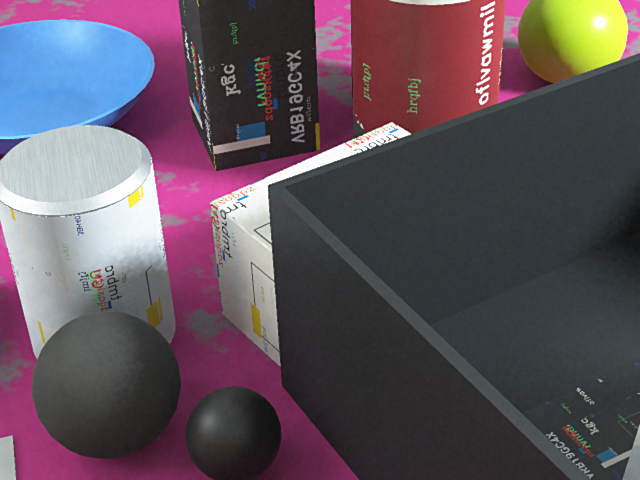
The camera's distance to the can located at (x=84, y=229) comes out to 0.493 m.
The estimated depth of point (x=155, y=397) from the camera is 0.482 m.
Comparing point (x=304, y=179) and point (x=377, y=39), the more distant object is point (x=377, y=39).
